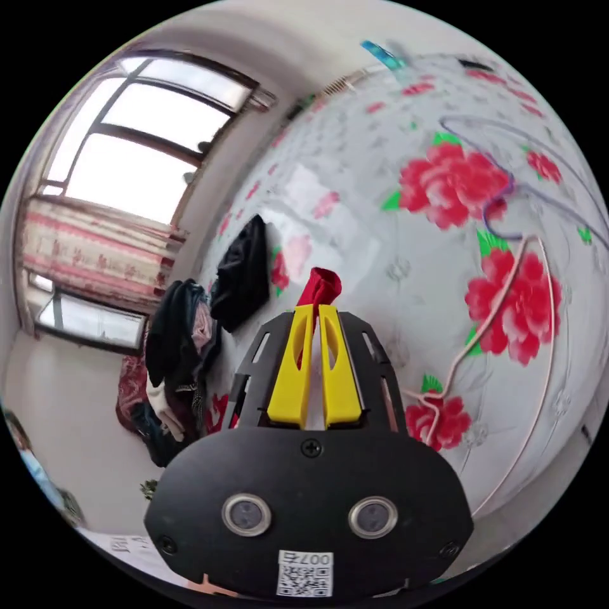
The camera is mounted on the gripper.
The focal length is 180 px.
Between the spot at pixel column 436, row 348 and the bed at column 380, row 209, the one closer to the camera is the spot at pixel column 436, row 348.
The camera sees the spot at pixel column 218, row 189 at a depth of 107.6 cm.
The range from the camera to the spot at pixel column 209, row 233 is 122.4 cm.
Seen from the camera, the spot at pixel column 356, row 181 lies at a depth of 30.5 cm.
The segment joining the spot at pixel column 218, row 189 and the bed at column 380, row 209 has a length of 136.3 cm.
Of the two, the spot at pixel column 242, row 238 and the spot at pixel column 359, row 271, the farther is the spot at pixel column 242, row 238.
